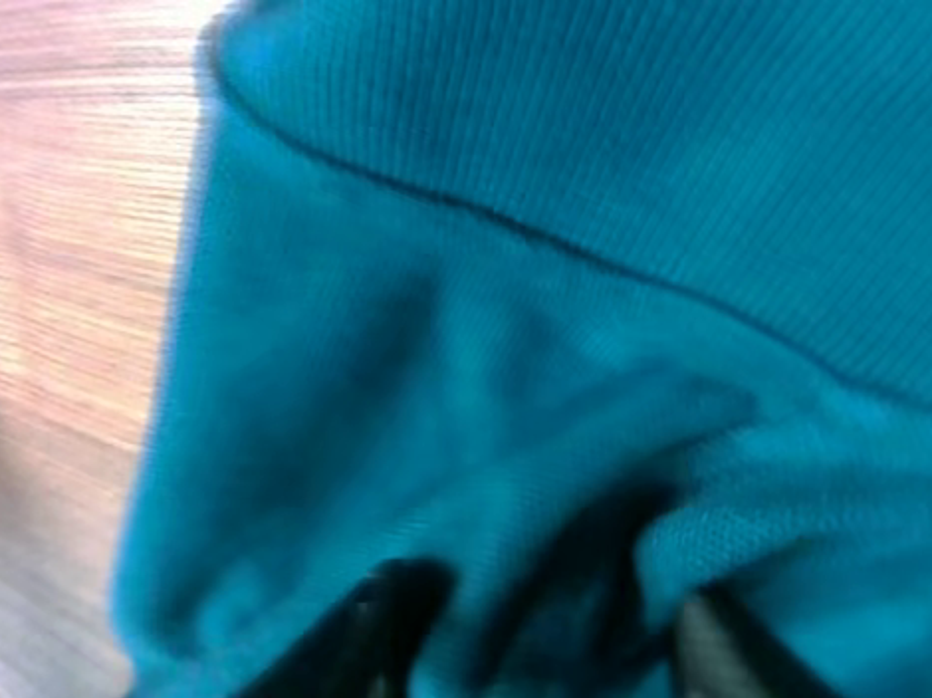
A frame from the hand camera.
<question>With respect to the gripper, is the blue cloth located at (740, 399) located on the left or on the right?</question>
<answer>right</answer>
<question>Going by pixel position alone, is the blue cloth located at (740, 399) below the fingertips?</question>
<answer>no</answer>
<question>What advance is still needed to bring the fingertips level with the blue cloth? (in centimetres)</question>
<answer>about 2.5 centimetres</answer>
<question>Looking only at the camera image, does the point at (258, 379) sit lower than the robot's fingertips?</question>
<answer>no</answer>
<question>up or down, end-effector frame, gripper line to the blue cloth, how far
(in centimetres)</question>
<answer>1.9 centimetres up</answer>
